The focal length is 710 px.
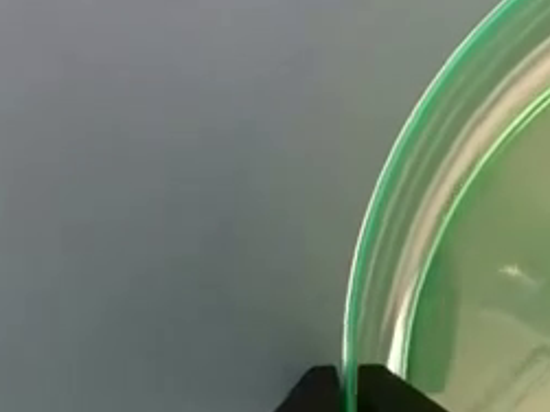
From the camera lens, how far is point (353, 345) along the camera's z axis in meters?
0.11

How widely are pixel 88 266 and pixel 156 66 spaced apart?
0.03m

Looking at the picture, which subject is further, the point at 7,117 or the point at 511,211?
the point at 511,211

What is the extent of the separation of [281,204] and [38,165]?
0.03 metres

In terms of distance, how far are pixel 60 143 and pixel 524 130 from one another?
0.230 feet

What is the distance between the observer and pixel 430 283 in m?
0.11

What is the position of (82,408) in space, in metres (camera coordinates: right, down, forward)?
(-0.027, 0.028, 0.096)

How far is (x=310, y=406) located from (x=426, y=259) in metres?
0.04

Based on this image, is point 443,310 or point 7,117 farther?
point 443,310

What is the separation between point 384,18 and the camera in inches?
4.01

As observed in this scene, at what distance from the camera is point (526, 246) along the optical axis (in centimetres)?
11.5

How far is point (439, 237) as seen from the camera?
0.11m

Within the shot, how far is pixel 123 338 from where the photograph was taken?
96 millimetres

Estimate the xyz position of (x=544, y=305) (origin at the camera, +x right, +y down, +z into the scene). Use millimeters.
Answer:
(45, 17, 116)

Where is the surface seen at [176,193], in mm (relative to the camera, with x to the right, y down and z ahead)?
(-13, -1, 96)

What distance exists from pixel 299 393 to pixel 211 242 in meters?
0.02

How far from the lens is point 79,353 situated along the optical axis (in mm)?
95

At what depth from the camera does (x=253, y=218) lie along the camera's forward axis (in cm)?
10.0

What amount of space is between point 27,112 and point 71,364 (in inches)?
1.32

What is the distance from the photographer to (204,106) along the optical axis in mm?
96
